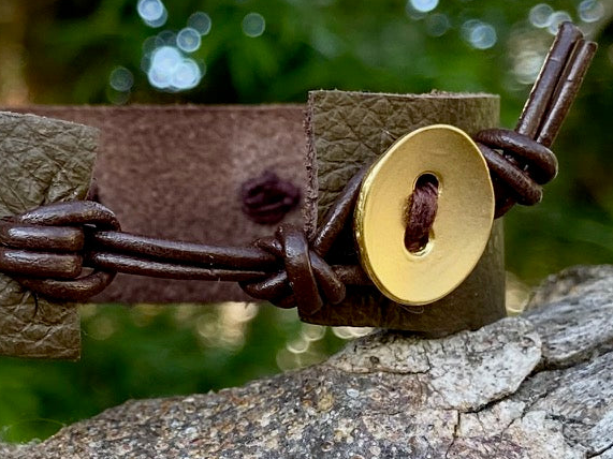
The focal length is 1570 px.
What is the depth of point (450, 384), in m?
0.15
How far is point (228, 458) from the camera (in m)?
0.14
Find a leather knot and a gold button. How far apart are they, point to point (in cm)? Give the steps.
Leather knot: at (52, 249), depth ≈ 14.7 cm
Gold button: at (450, 215), depth ≈ 14.9 cm
Offset across the image ≈ 3.8 cm
Depth offset = 14.9 - 14.7 = 0.2 cm
Total distance = sqrt(offset across the image^2 + depth offset^2) = sqrt(3.8^2 + 0.2^2) = 3.8 cm
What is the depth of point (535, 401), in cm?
14.5
